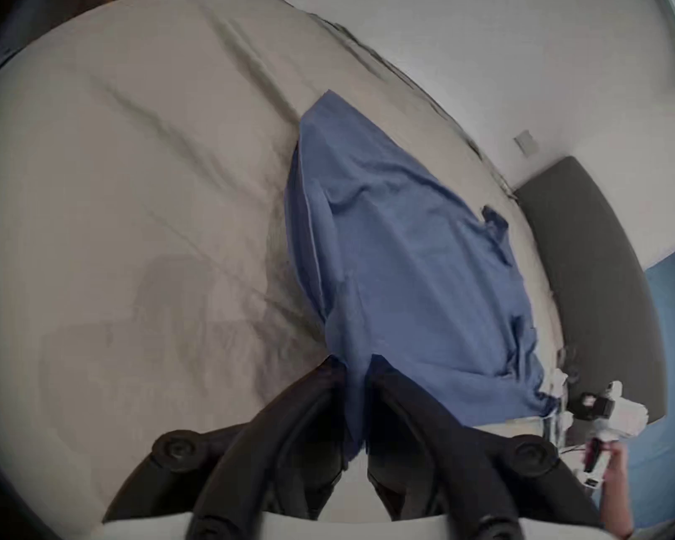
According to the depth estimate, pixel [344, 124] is 0.30m from the camera.
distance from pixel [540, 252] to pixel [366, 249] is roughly 1.26m
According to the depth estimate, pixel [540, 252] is 0.94m from the camera.
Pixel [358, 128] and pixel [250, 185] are 0.22m apart.
